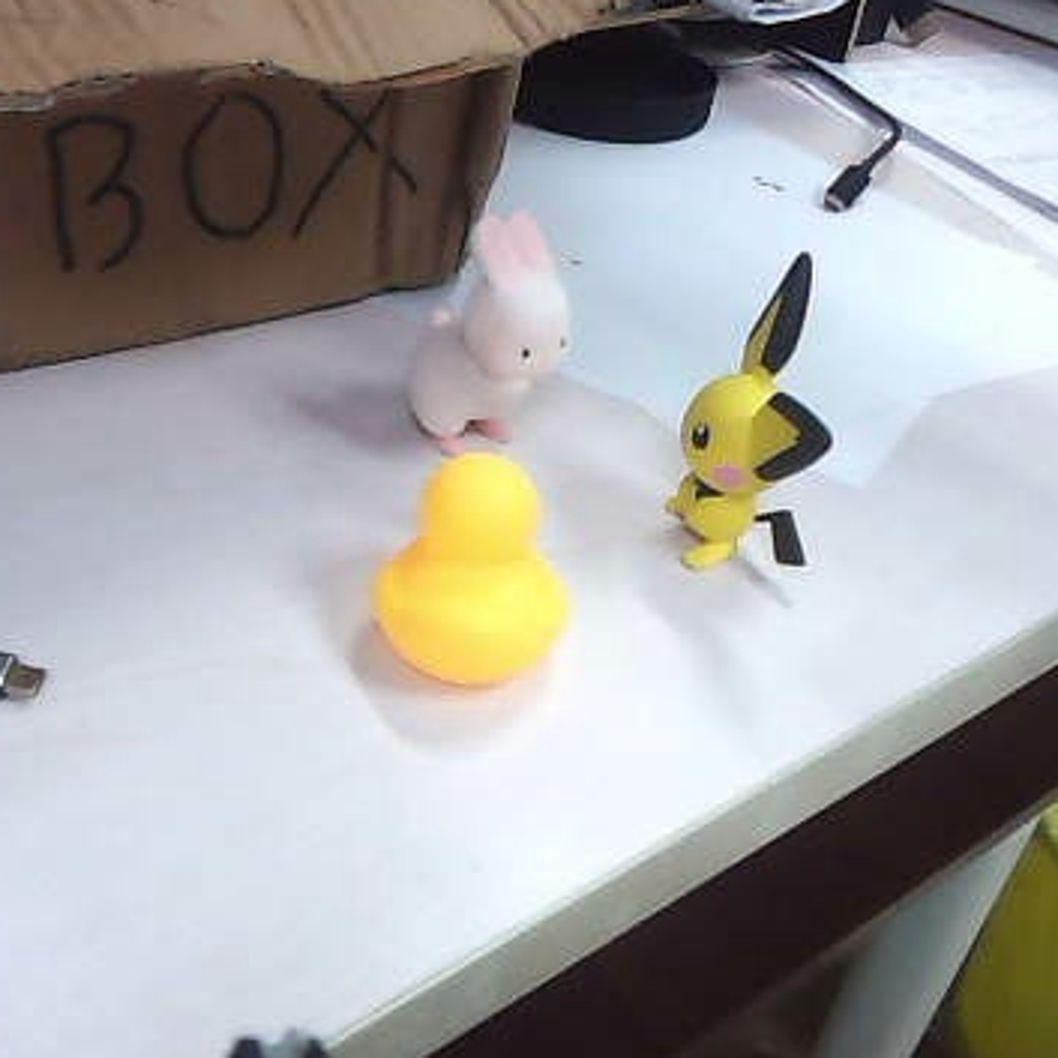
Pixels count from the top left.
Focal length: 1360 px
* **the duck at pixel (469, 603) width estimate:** 3.8 centimeters
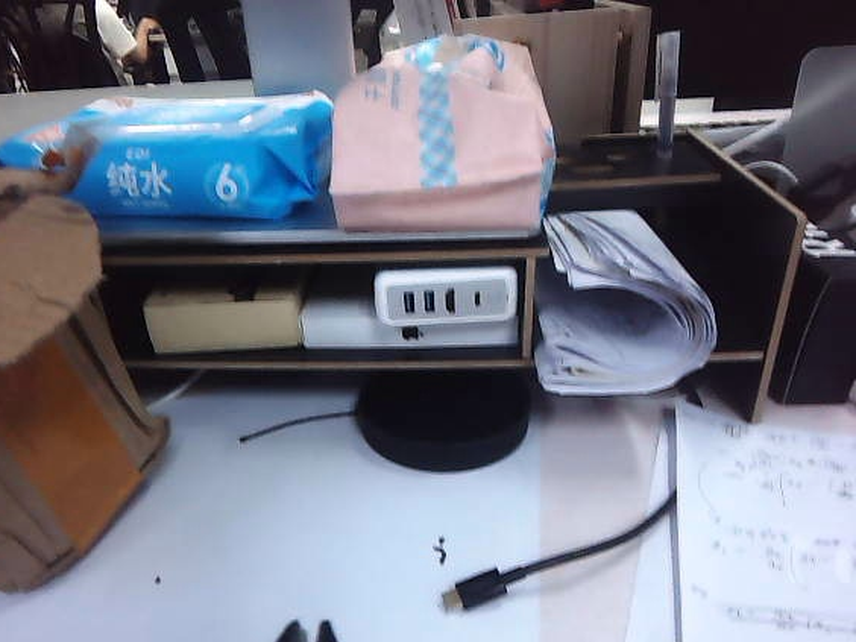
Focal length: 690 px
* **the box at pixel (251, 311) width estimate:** 3.9 centimeters
